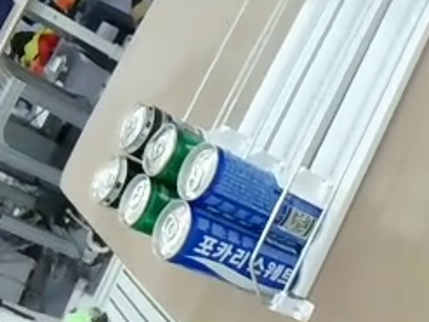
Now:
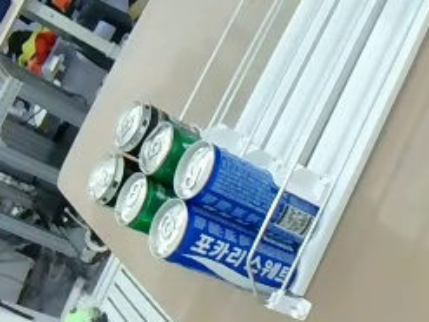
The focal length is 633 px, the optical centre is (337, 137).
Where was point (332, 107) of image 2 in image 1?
[335, 109]
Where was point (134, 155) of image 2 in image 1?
[138, 157]
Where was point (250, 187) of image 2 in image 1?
[254, 188]
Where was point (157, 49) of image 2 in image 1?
[160, 51]
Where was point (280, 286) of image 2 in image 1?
[283, 287]
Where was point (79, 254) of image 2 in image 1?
[80, 256]
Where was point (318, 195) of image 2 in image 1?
[321, 197]
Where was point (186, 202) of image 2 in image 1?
[190, 204]
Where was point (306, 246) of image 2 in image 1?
[309, 248]
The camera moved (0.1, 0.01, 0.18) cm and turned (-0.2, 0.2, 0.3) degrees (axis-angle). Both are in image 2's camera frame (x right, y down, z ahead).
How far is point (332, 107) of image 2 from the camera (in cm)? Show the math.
In image 1: (335, 109)
Lens distortion: small
With the camera's turn undone = (335, 109) rotated by (0.2, -0.2, -0.3) degrees = (333, 107)
Shift in x = 333 - 332 = 1 px, too small to triangulate
Depth ~ 64.3 cm
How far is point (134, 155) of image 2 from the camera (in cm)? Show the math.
In image 1: (138, 157)
Lens distortion: too large to triangulate
Depth ~ 61.6 cm
